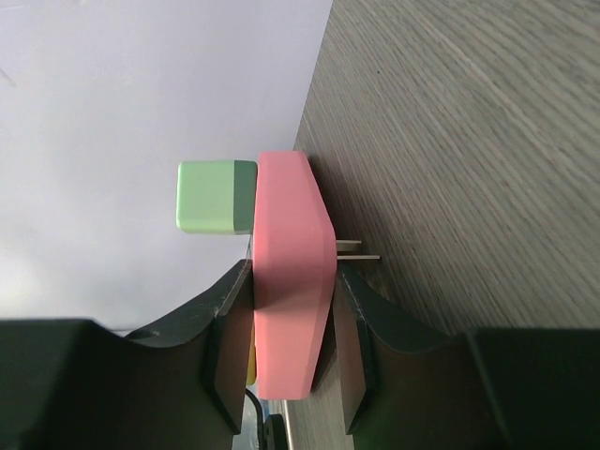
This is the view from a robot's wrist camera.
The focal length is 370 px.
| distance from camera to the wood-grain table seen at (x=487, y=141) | 8.5 centimeters |
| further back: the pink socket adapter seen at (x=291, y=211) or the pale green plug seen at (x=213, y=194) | The pale green plug |
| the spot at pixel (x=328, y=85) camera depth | 19.0 centimeters |
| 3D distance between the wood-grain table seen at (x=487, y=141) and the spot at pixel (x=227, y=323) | 7.4 centimeters |
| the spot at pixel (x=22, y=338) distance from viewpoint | 3.2 centimeters |
